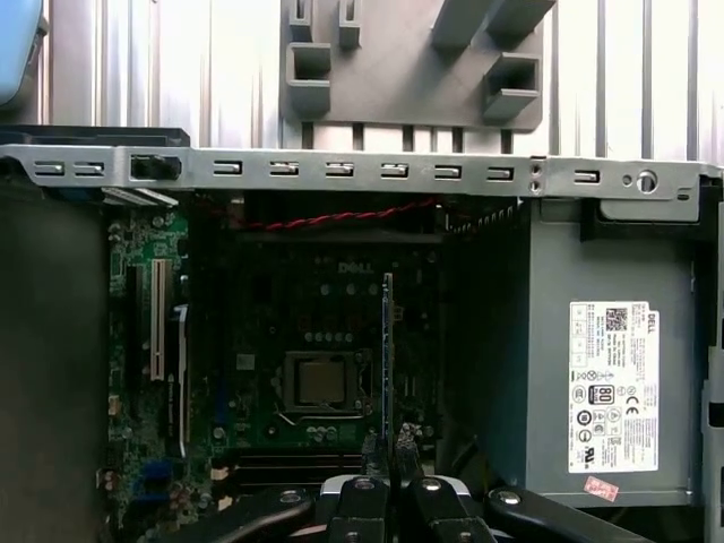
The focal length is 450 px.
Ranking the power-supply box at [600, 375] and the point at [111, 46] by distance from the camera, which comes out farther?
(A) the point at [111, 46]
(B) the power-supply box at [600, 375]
(A) the point at [111, 46]
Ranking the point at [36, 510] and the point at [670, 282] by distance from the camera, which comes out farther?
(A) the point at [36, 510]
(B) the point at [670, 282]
(A) the point at [36, 510]
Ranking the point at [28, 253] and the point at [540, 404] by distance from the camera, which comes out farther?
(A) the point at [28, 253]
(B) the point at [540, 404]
(A) the point at [28, 253]
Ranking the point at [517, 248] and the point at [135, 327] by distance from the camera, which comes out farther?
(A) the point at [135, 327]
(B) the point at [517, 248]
(A) the point at [135, 327]
